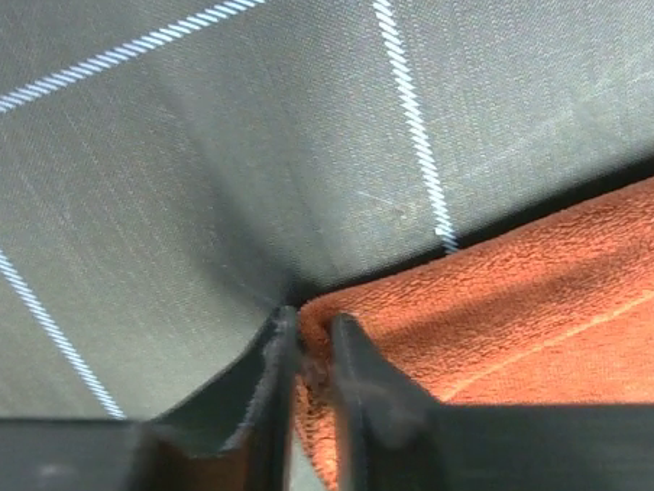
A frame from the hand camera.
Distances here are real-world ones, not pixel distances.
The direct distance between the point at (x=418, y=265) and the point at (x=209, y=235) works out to 5.5 cm.
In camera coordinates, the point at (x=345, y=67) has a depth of 12.4 cm.
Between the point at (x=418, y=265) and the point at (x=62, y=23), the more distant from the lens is the point at (x=418, y=265).
